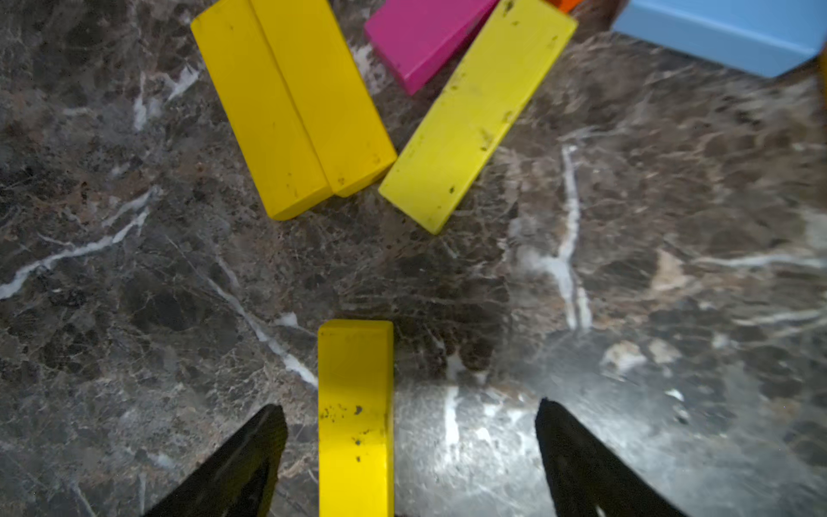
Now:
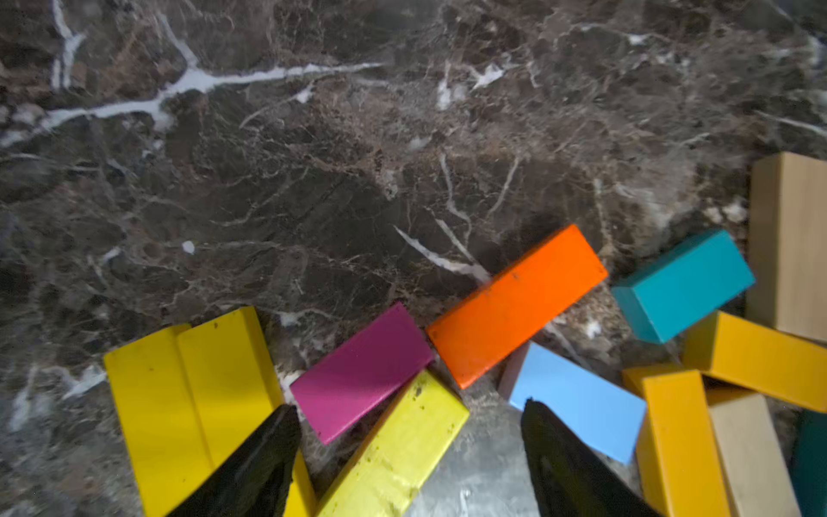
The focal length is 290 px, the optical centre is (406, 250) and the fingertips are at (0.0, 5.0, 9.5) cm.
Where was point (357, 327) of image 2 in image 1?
out of view
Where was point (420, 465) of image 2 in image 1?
[515, 88]
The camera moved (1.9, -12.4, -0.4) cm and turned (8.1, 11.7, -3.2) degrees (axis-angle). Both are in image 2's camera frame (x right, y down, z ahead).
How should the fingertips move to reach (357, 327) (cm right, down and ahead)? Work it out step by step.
Same point in image 1: out of view, so can't triangulate
Depth: about 14.5 cm
Right of the camera: about -2.4 cm
Down from the camera: about 3.6 cm
Offset = (right, down, depth) - fingertips = (-2.4, 3.6, 14.5) - (0.0, 5.0, 9.5) = (-2.4, -1.4, 5.0) cm
Between the fingers? no
